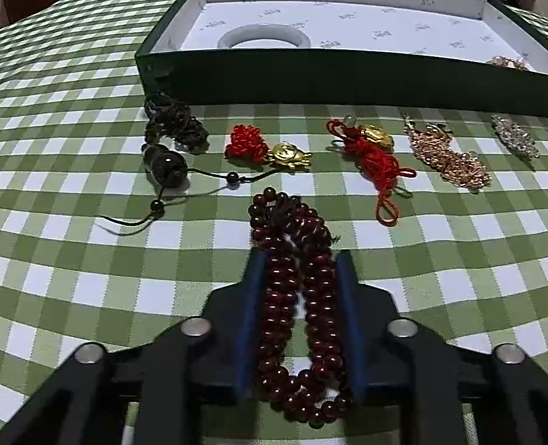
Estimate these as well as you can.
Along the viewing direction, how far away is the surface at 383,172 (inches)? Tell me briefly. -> Roughly 6.0 in.
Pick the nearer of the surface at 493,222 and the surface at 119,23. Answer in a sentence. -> It looks like the surface at 493,222 is nearer.
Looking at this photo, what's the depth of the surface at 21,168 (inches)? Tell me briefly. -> Roughly 6.7 in from the viewpoint.
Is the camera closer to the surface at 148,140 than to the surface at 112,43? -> yes
